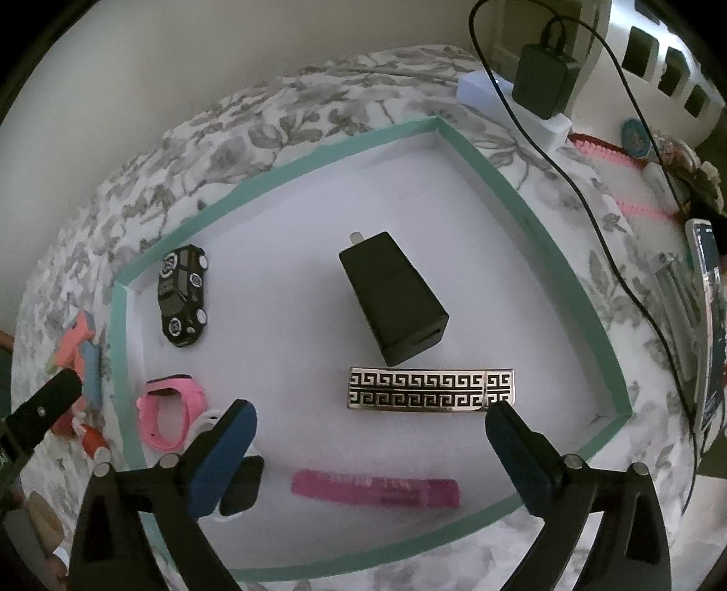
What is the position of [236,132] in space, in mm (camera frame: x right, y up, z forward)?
(-147, 210, 236)

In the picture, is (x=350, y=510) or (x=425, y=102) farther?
(x=425, y=102)

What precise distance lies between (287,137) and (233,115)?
13.6 centimetres

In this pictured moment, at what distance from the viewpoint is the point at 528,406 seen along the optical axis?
0.420 ft

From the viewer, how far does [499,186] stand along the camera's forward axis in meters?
0.146

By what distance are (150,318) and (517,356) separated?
10.32 inches

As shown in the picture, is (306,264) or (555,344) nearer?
(555,344)

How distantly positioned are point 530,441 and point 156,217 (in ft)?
1.099

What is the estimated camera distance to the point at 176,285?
0.487 feet

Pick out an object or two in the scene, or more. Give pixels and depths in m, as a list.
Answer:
- translucent magenta plastic lighter (375,494): 0.121 m
- black-and-gold Greek key (432,391): 0.124 m

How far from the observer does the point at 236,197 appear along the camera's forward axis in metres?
0.167

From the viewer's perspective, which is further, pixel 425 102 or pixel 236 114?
pixel 236 114

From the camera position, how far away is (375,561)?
0.321ft

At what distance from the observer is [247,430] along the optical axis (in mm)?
93

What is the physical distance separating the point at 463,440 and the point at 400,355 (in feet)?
0.187

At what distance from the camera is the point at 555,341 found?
13.5cm

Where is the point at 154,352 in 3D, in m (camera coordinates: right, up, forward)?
(-0.164, -0.024, 0.168)

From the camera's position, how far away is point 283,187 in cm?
17.6
